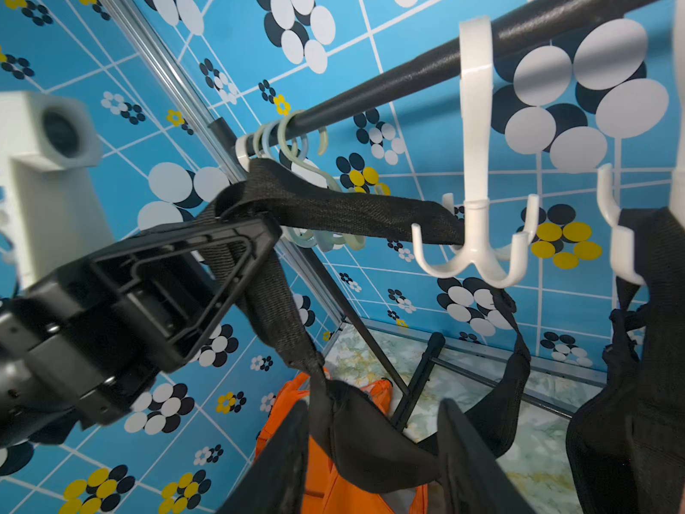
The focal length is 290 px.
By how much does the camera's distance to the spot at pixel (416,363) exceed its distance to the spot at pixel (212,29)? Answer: About 17.0 centimeters.
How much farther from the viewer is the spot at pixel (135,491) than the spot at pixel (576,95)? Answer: About 33.8 centimeters.
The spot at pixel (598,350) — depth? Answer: About 46.7 centimeters.
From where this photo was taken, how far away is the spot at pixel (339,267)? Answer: About 76.4 centimeters.
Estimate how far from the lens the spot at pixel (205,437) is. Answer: About 71.3 centimeters.
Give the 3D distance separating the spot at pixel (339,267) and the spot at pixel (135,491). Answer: About 60.1 centimeters.
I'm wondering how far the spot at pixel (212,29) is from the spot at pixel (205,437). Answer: About 79.5 centimeters.
